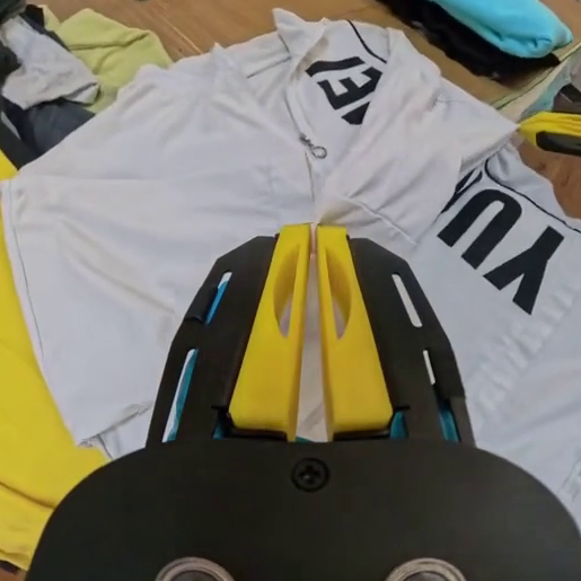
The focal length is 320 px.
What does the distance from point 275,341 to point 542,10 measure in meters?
0.494

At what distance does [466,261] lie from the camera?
0.257 meters

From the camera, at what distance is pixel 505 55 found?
28.0 cm

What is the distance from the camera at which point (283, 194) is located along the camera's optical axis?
0.241 m

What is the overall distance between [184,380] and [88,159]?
0.861ft

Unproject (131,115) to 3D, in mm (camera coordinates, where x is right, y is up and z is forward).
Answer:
(-156, 157, 249)

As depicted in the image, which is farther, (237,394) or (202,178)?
(202,178)

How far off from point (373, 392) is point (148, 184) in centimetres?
24.7

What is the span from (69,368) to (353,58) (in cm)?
42.8

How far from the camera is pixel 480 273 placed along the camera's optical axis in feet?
0.811

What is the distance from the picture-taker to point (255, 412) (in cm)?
6.9

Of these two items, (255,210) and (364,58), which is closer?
(255,210)

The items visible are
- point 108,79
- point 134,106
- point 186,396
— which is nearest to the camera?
point 186,396

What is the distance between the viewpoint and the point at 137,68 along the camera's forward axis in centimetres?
30.8

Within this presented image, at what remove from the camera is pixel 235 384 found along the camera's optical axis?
2.93 inches

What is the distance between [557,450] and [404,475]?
0.229 metres

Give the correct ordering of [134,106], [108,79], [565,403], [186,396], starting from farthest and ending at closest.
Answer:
[108,79]
[134,106]
[565,403]
[186,396]

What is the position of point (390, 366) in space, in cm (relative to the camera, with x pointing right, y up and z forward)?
(2.4, -1.9, 7.5)

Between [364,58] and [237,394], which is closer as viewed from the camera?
[237,394]

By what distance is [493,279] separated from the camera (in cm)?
24.0

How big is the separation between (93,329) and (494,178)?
1.255 feet

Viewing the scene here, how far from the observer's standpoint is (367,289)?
93 millimetres

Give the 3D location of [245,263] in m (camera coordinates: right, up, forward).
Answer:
(-0.015, 0.009, 0.102)
